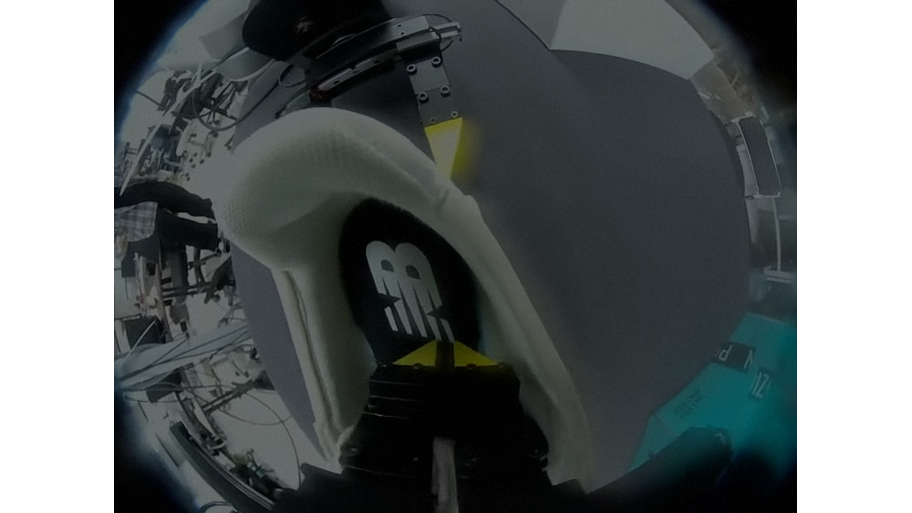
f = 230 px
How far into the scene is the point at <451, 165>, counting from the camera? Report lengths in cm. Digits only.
10.8
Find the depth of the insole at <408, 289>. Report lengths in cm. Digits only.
10.1
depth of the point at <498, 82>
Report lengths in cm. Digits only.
13.0
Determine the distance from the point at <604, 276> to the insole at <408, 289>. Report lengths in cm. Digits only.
12.9
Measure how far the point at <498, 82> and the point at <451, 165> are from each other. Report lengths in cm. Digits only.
9.7
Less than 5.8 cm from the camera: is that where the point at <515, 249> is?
no
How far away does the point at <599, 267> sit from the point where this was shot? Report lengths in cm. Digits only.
12.9
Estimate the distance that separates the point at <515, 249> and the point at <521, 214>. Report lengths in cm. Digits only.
2.2
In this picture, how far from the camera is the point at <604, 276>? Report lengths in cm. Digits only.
12.9
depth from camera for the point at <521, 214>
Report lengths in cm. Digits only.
13.4
